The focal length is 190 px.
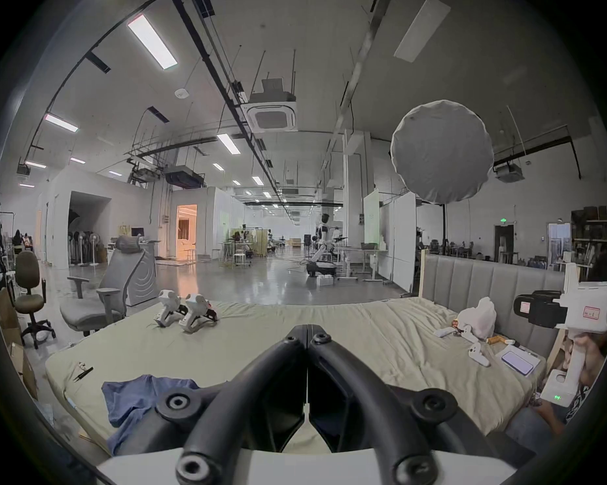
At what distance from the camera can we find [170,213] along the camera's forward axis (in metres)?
6.21

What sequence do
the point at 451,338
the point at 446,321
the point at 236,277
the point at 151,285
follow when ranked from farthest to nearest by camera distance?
the point at 236,277
the point at 151,285
the point at 446,321
the point at 451,338

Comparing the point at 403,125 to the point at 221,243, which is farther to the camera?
the point at 221,243

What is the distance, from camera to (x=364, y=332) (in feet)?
2.63

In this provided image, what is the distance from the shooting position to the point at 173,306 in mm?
817

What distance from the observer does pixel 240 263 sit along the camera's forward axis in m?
5.76

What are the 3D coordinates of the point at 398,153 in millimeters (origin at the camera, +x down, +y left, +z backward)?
(-671, -703, -1171)

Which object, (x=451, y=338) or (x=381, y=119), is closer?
(x=451, y=338)

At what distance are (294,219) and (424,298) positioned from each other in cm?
670.5

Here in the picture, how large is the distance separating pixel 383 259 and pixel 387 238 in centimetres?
51.1

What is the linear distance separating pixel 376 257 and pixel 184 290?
4.43 m

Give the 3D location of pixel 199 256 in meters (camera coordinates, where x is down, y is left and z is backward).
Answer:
(0.530, 3.989, -6.400)

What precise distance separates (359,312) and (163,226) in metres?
7.70

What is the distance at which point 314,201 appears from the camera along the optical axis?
761.2cm

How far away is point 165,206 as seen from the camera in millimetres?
5995

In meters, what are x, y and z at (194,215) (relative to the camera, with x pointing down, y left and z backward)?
(-1.125, 4.409, -6.679)

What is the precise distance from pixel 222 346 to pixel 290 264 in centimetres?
540.1

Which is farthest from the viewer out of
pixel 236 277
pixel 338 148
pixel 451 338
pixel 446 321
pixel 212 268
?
pixel 338 148

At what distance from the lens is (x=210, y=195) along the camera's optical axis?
653.9cm

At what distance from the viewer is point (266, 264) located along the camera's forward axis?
5.92 metres

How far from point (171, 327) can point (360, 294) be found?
2.88 meters

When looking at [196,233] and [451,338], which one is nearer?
[451,338]

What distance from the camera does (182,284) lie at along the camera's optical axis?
3.32 meters
